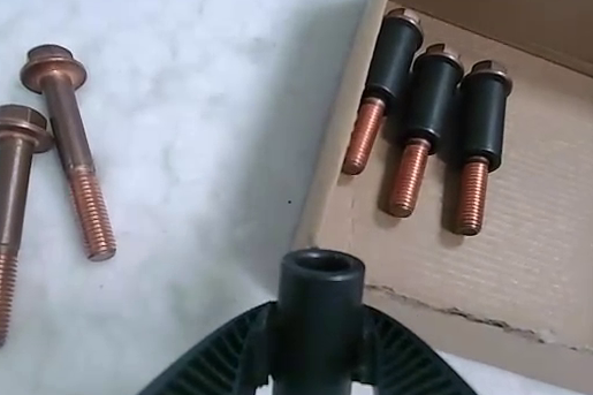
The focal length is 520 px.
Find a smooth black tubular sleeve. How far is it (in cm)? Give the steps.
Pixel: (320, 295)
Edges: (276, 334), (361, 338)
Apparent size = √((361 − 276)² + (338 − 334)²) = 85 px
Actual size ≈ 2.0 cm
Depth = focal length × actual size ÷ apparent size = 520 × 2.0 ÷ 85 = 12.2 cm
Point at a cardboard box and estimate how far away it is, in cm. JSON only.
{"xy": [577, 206], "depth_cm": 21.5}
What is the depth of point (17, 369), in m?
0.151
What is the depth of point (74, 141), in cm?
16.9
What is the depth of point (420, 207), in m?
0.198
